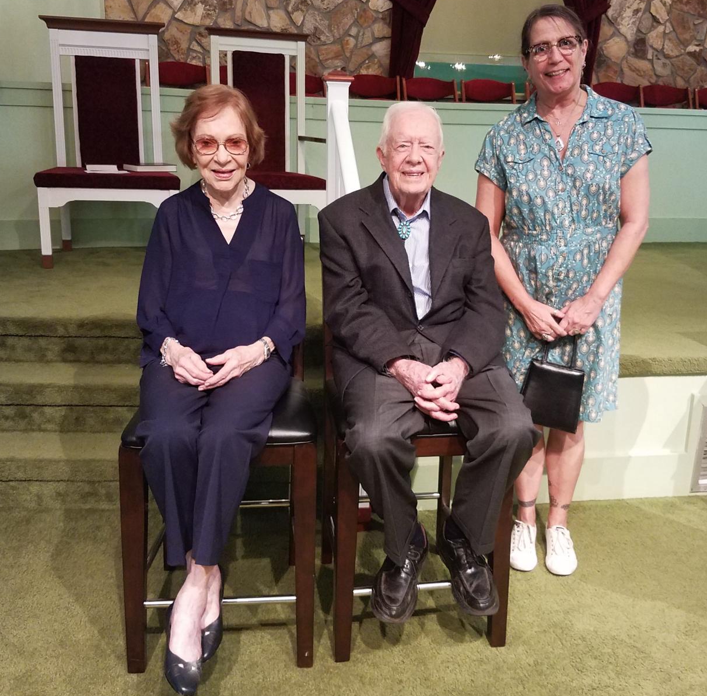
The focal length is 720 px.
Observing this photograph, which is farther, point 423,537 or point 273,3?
point 273,3

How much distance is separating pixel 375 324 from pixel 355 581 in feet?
2.62

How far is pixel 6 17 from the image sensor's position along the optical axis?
453 centimetres

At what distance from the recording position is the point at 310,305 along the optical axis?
308 cm

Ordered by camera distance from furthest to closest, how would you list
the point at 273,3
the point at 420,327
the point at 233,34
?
the point at 273,3, the point at 233,34, the point at 420,327

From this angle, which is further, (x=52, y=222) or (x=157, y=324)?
(x=52, y=222)

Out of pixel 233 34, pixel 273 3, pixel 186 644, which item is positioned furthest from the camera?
pixel 273 3

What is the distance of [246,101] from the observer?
6.14 ft

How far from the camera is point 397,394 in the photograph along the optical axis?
5.65 feet

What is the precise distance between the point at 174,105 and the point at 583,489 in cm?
336

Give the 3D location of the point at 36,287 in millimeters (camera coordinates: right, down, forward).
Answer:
(-1420, -270, 3216)

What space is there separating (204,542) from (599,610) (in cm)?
113

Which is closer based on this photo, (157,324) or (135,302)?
(157,324)

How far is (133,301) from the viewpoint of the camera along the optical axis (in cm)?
303

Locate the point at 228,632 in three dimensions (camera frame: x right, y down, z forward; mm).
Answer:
(-324, 740, 1867)

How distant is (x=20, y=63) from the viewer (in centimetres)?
465

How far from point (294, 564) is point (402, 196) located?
104cm

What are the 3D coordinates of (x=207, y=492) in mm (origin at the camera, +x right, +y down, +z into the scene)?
(-320, 318, 1574)

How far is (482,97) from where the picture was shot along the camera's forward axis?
6425mm

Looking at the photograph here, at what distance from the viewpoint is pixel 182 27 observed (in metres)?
5.95

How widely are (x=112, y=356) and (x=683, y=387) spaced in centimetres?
212

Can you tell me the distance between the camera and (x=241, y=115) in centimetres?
185

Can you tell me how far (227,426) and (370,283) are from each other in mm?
537
